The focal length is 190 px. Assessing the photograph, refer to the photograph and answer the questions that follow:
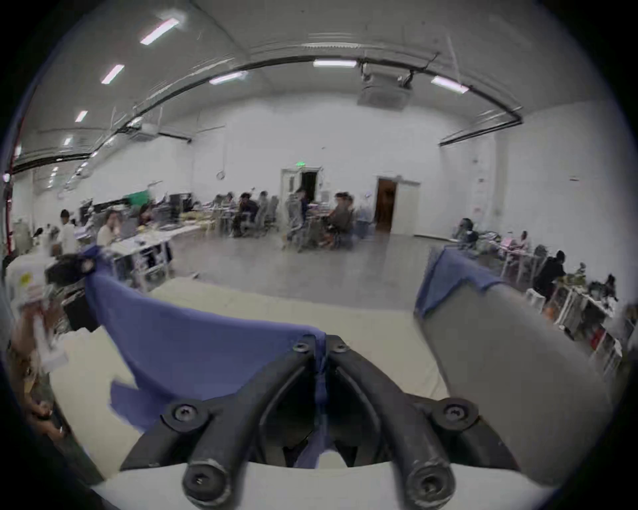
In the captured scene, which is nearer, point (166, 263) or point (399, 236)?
point (166, 263)

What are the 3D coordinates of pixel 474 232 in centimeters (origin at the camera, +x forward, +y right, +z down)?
(382.3, 406.0, -58.1)

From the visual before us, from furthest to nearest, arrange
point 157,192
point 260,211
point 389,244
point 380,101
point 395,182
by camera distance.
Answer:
point 157,192
point 395,182
point 389,244
point 260,211
point 380,101

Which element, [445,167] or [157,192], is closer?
[445,167]

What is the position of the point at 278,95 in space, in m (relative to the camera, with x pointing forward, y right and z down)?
(5.525, -1.557, -6.248)

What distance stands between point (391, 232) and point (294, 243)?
13.754 ft

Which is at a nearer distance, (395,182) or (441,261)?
(441,261)

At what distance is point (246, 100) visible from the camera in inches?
222.38

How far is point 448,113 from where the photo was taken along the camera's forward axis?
4.850 m

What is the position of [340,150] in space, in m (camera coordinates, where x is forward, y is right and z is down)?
(6.060, 0.782, -3.736)

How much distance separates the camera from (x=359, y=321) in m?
1.100

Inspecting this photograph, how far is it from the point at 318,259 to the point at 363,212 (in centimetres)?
346.3

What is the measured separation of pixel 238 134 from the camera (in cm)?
616.9

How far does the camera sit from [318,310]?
1.182 m

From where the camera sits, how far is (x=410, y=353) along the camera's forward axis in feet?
2.706

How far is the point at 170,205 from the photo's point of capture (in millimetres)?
6556

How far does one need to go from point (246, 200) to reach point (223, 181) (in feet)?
11.625

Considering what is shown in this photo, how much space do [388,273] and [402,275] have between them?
29.0 cm

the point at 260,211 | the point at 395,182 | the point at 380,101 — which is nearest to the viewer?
the point at 380,101

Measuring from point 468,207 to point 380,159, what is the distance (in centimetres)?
414.6

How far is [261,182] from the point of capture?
671.8 cm

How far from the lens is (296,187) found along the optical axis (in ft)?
21.865

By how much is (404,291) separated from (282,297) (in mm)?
1793
